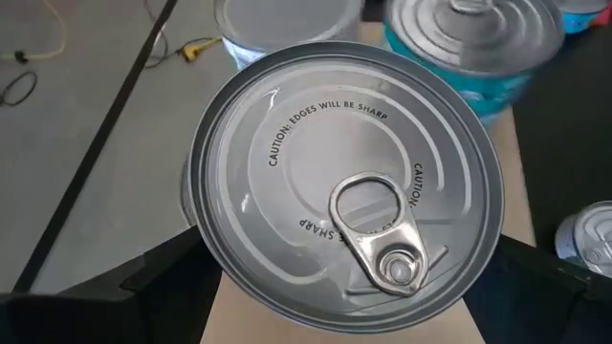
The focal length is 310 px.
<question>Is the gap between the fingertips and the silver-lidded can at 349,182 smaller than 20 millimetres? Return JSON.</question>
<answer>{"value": false}</answer>
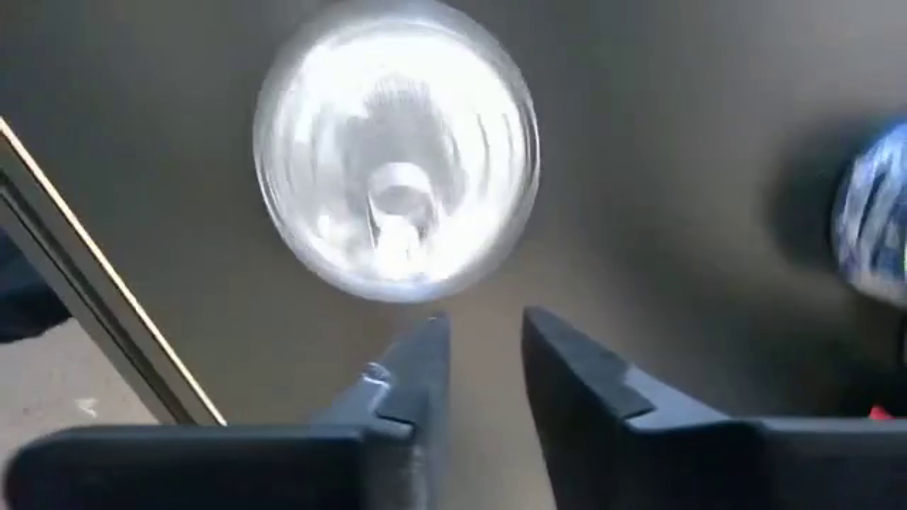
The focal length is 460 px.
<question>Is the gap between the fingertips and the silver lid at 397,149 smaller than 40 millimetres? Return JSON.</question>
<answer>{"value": false}</answer>
